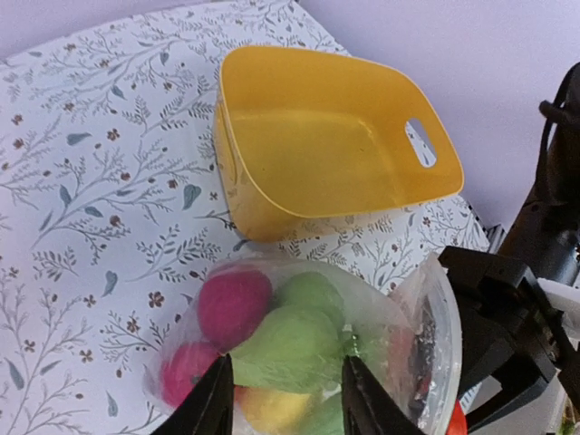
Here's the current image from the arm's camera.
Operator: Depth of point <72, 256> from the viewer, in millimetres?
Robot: 259 millimetres
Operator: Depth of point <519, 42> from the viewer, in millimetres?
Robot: 379 millimetres
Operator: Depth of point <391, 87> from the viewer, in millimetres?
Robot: 423 millimetres
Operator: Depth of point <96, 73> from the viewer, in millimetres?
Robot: 341 millimetres
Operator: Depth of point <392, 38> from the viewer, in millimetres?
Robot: 553 millimetres
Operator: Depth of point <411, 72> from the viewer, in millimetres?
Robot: 568 millimetres
